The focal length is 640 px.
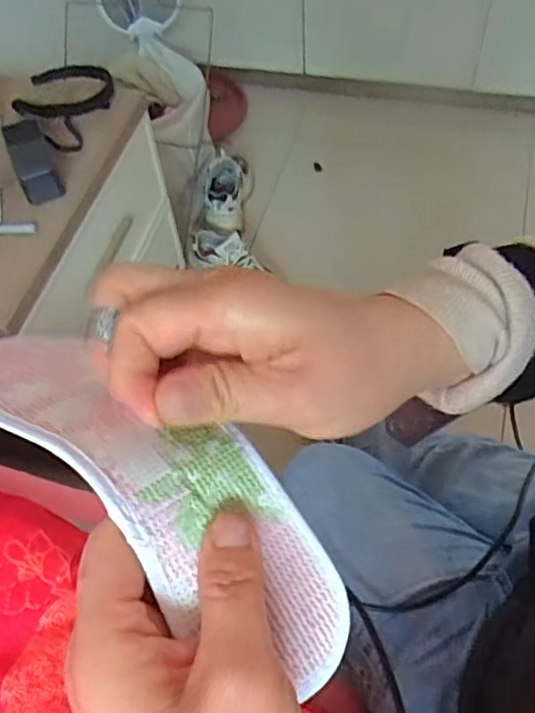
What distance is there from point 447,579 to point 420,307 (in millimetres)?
335

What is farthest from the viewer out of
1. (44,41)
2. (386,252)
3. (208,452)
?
(386,252)

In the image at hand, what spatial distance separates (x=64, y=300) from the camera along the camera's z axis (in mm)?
1101

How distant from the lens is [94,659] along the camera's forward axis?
0.616 ft

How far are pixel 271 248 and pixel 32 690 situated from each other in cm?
132.3

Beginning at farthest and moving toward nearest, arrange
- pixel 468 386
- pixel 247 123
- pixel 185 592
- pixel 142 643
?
pixel 247 123
pixel 468 386
pixel 185 592
pixel 142 643

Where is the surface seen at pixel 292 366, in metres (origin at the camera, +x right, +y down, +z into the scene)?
(0.009, 0.004, 0.229)

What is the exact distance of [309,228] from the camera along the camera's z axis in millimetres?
1652

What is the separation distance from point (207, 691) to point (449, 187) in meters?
1.728

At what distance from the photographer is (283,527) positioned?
24.0 centimetres

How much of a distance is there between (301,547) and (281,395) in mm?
60

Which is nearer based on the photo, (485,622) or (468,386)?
(468,386)

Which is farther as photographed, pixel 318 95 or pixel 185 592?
pixel 318 95

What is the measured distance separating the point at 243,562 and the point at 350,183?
154.7 centimetres

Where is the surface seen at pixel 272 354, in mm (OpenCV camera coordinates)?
(2, -1, 233)

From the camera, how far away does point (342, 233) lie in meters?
1.701

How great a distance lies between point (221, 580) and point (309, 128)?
1.551 m

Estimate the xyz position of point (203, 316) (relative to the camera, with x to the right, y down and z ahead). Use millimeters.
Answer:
(-23, -14, 229)

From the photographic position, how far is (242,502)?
23.9cm

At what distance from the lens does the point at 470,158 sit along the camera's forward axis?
1.680m

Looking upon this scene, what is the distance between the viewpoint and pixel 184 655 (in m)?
0.199

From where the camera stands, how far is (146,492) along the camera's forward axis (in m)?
0.229

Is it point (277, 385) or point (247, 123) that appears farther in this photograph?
point (247, 123)
